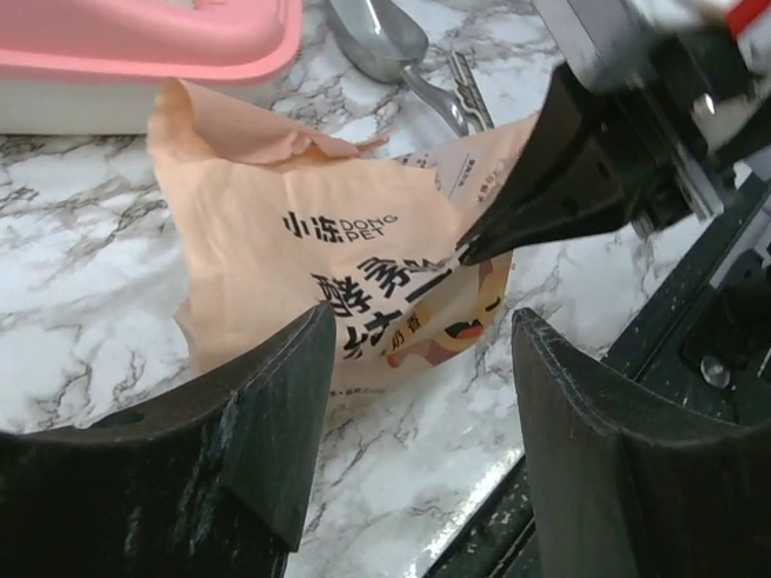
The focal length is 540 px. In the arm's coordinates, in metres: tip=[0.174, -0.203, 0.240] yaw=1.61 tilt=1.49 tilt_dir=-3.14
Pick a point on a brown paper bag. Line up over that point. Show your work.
Brown paper bag: pixel (293, 222)
Spot straight below the gripper: (307, 487)
Gap right in the picture ≈ -0.039 m
Gap up in the picture ≈ 0.071 m
Picture right, in the arm's axes = (cos(yaw), sin(yaw)) = (cos(1.61), sin(1.61)) = (-0.039, 0.999)
Picture up, in the arm's axes = (-sin(yaw), cos(yaw)) = (-0.999, -0.039)
Move = gap right × picture right + gap up × picture up = -0.039 × (-0.039, 0.999) + 0.071 × (-0.999, -0.039) = (-0.069, -0.042) m
Goal = tip + move = (0.174, -0.203) + (-0.069, -0.042) = (0.105, -0.245) m
Distance to move = √((-0.069)² + (-0.042)²) = 0.081 m
Already lined up (within 0.02 m)? 0.081 ≥ 0.02, so no
